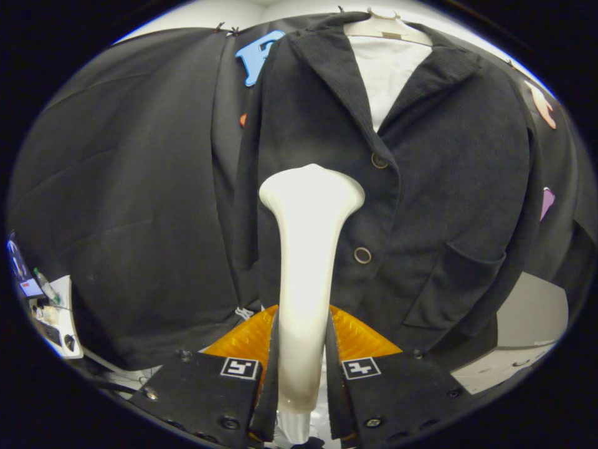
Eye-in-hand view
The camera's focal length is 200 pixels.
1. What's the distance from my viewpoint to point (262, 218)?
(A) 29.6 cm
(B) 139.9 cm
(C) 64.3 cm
A
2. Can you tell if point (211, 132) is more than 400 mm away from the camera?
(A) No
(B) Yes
B
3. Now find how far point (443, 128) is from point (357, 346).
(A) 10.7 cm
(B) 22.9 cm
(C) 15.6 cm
B
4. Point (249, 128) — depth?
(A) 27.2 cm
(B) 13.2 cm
A
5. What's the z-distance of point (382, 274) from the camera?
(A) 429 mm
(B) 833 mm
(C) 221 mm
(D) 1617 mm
C
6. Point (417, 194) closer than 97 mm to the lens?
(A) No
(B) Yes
A
